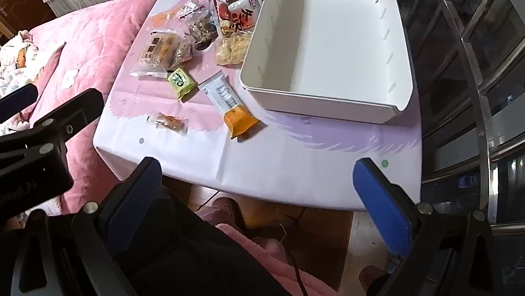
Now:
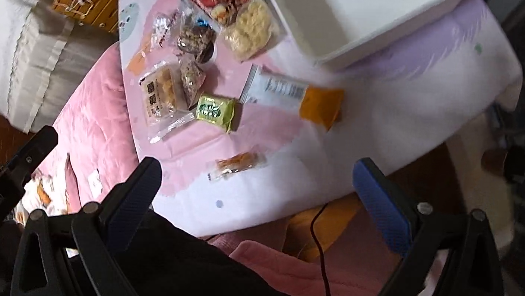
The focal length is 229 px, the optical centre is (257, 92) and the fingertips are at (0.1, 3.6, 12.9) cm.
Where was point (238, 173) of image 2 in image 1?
[166, 128]
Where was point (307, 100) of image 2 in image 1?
[233, 112]
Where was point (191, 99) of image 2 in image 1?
[173, 65]
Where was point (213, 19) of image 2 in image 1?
[219, 27]
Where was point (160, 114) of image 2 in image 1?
[148, 61]
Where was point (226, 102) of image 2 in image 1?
[190, 81]
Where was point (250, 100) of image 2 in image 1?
[204, 90]
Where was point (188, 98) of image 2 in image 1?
[172, 64]
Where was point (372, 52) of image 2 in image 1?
[297, 112]
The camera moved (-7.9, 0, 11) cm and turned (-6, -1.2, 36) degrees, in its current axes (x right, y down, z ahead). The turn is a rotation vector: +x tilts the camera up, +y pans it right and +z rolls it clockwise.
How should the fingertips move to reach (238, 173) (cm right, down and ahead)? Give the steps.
Same point in image 1: (166, 128)
Lens distortion: too large to triangulate
Depth ≈ 31.7 cm
Right of the camera ≈ -2.7 cm
Down from the camera ≈ 11.7 cm
From the fingertips = (right, down, depth) - fingertips = (-2.7, 11.7, 31.7) - (0.1, 3.6, 12.9) = (-2.8, 8.1, 18.8) cm
Would the fingertips close on that exact spot? no
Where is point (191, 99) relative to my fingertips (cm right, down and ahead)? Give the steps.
Same point in image 1: (173, 65)
Lens distortion: too large to triangulate
Depth ≈ 35.4 cm
Right of the camera ≈ -10.5 cm
Down from the camera ≈ 1.2 cm
From the fingertips = (right, down, depth) - fingertips = (-10.5, 1.2, 35.4) - (0.1, 3.6, 12.9) = (-10.6, -2.4, 22.5) cm
Would the fingertips close on that exact spot? no
